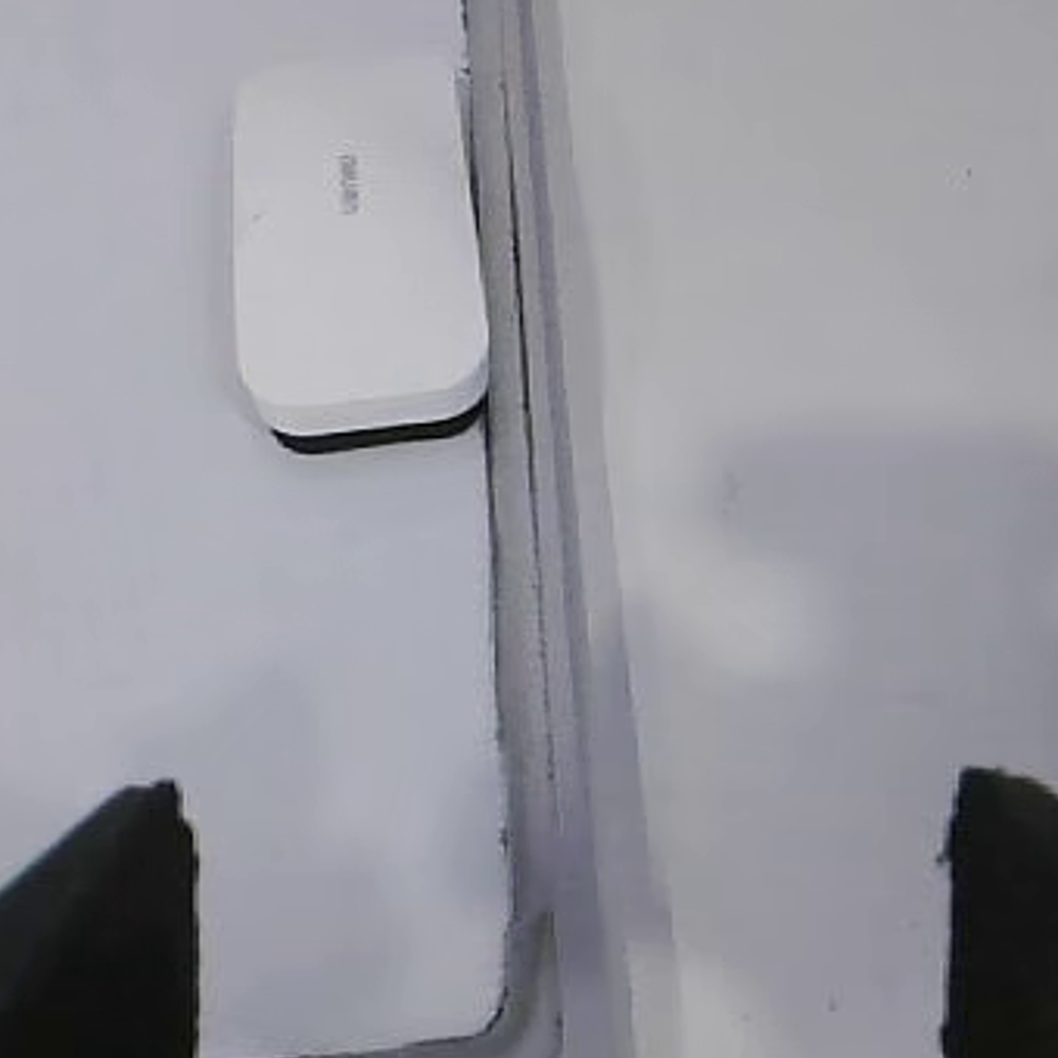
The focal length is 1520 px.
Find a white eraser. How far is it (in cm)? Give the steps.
Location: (362, 325)
Opposite edges: (235, 261), (474, 234)
Apparent size = sqrt((474 - 235)^2 + (261 - 234)^2) = 241 px
Real size ≈ 6.2 cm
Depth = focal length * real size / apparent size = 1520 * 6.2 / 241 = 39.1 cm
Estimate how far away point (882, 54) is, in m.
0.51
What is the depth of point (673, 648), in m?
0.36
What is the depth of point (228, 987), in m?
0.31
